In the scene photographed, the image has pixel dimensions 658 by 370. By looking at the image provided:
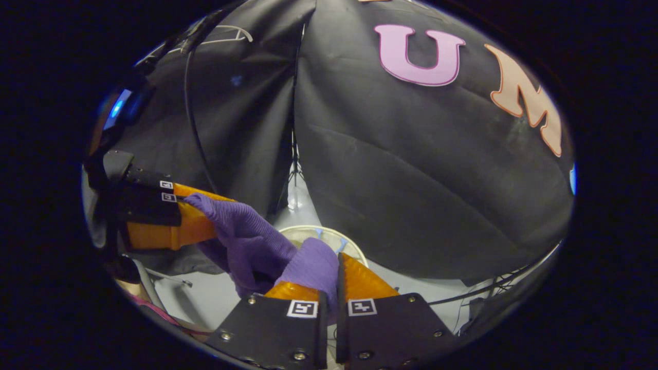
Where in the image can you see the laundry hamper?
(354, 246)

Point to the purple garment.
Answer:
(246, 236)

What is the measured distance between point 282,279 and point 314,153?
0.613 meters

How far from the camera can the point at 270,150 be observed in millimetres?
631

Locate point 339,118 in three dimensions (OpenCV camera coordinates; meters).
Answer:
(0.031, -0.286, 0.540)

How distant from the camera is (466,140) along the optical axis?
1.046 ft

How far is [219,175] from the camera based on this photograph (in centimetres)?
52.6

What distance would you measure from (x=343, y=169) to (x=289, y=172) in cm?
29.4

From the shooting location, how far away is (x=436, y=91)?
1.028ft

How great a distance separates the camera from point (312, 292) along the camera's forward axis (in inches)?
3.24

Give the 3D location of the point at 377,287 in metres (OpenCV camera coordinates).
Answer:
(0.030, 0.070, 0.084)

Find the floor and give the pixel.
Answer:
(205,293)

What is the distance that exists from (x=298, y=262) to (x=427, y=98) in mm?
524

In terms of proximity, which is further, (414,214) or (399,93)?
(414,214)

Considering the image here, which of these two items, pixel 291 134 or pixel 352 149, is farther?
pixel 291 134

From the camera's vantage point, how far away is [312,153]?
0.663 m

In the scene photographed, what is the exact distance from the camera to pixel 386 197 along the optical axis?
0.558 meters

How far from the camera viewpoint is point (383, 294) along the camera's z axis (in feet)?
0.248

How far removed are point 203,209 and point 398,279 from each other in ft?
3.138

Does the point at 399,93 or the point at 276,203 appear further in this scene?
the point at 276,203
